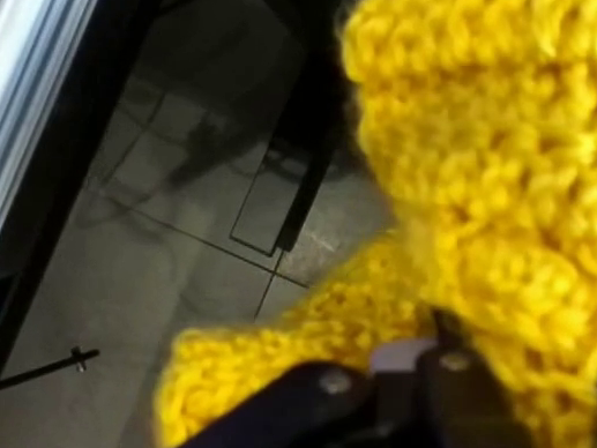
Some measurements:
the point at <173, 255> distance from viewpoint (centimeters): 121.4
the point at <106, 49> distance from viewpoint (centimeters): 24.1
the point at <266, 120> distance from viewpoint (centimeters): 118.1
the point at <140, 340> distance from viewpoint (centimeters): 122.7
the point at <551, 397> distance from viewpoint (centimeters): 12.1
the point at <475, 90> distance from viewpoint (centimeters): 13.0
